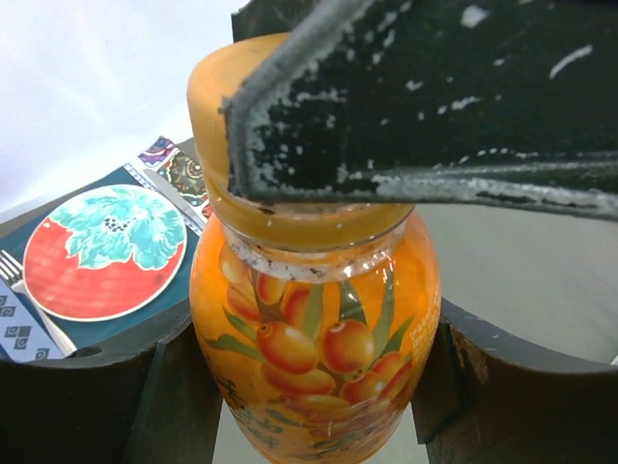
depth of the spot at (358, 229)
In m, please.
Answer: Approx. 0.063 m
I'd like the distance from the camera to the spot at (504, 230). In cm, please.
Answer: Approx. 63.7 cm
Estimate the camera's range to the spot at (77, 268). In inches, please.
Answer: Approx. 20.8 in
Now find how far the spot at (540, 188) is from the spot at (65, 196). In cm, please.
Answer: Approx. 71.0 cm
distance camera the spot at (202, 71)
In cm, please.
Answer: Approx. 5.9 cm
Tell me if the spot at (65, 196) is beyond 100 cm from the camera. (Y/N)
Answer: N
